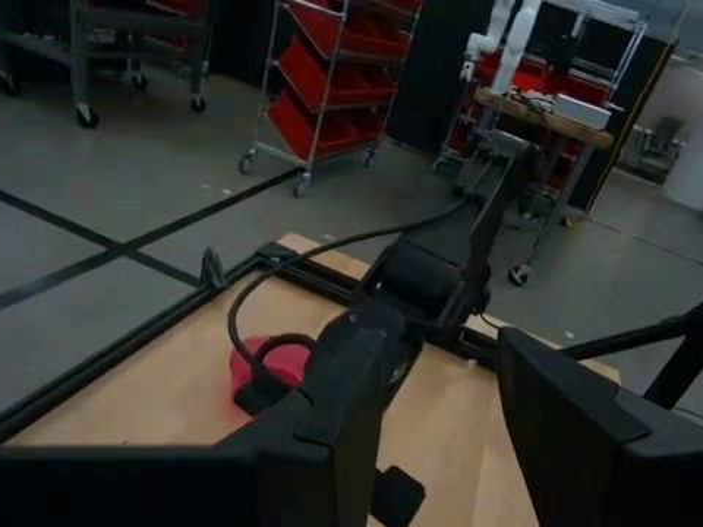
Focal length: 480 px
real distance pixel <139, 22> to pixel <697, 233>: 5.43 metres
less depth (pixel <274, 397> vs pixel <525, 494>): pixel <274, 397>
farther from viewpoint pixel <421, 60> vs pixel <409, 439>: pixel <421, 60>
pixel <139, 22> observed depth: 3.24 metres
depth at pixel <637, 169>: 5.21 metres
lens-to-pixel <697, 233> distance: 4.69 metres
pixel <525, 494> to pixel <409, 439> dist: 0.17 metres
